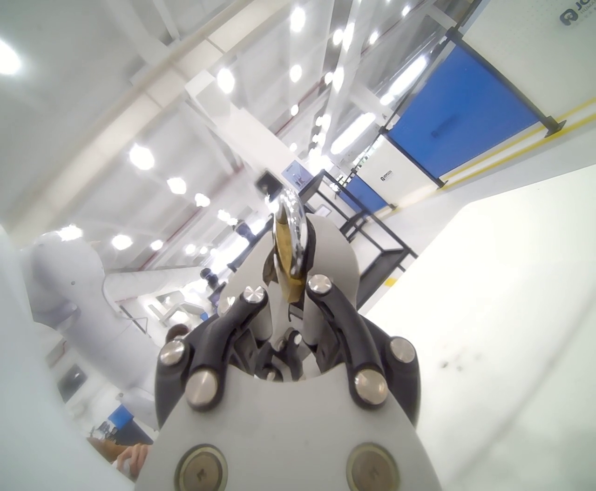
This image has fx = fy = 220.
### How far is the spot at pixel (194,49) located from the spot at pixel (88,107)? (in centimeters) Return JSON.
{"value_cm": 118.5}

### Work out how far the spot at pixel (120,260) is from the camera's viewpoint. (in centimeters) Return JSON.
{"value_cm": 381.7}

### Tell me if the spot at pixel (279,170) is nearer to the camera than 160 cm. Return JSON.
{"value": false}

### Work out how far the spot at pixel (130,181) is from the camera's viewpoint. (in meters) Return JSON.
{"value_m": 2.861}

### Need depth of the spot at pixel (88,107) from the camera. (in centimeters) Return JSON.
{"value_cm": 200.3}

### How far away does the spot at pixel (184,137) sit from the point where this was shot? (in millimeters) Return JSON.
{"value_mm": 2986}

